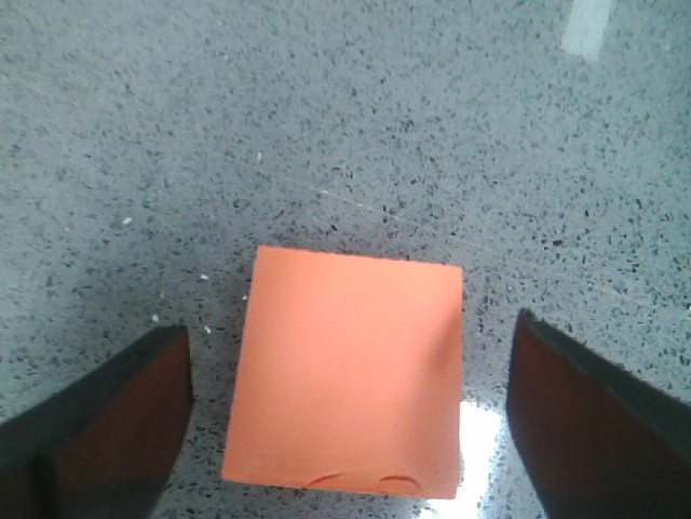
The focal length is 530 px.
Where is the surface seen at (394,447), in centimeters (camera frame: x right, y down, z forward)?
(1.2, 5.4, 13.6)

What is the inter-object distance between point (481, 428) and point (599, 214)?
10.1cm

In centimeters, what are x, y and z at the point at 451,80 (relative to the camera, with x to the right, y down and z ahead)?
(4.7, -6.9, 23.9)

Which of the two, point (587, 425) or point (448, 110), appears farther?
point (448, 110)

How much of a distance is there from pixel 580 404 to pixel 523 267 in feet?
0.439

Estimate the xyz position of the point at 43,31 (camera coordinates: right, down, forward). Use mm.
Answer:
(-136, -92, 240)

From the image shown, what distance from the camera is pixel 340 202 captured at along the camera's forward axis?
0.721 ft

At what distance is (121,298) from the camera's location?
205mm

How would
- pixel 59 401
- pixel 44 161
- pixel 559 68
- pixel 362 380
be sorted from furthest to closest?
pixel 559 68 → pixel 44 161 → pixel 362 380 → pixel 59 401

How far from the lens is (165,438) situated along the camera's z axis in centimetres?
9.5

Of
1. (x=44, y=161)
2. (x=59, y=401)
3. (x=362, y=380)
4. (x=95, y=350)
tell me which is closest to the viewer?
(x=59, y=401)

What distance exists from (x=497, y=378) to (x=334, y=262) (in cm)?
9.2

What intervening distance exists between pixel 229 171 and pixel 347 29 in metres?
0.087

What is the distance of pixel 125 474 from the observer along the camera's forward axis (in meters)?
0.081

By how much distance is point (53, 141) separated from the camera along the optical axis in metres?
0.224

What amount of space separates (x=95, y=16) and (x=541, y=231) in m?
0.219

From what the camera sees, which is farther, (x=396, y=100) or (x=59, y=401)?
(x=396, y=100)

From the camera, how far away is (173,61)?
23.8 centimetres

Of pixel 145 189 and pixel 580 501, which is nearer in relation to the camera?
pixel 580 501

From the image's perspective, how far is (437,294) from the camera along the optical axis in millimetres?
148

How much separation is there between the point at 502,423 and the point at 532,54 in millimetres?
161

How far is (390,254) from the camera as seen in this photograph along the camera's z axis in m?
0.214

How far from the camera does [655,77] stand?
9.53 inches
